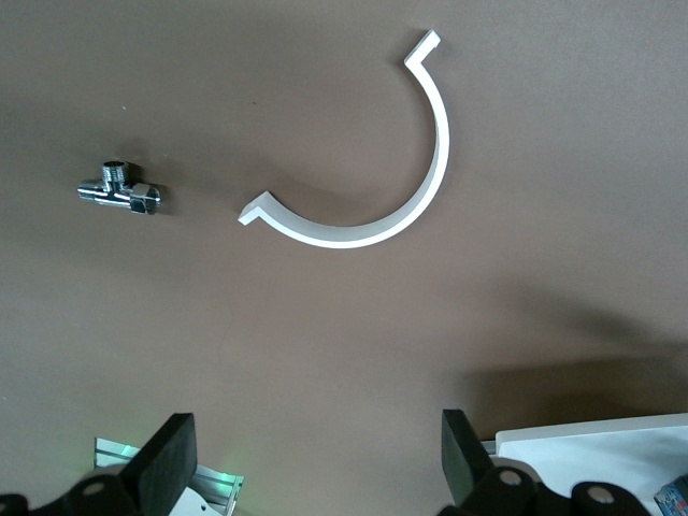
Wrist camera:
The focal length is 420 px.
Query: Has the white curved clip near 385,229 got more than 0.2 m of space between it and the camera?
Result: Yes
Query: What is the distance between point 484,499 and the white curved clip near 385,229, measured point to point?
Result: 0.244 m
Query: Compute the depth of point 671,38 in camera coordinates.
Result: 0.265 m
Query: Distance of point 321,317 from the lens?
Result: 0.402 m
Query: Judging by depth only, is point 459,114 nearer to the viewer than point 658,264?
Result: Yes
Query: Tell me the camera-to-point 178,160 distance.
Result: 0.332 m
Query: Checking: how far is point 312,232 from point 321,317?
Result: 0.098 m
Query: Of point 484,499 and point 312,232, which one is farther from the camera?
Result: Point 312,232
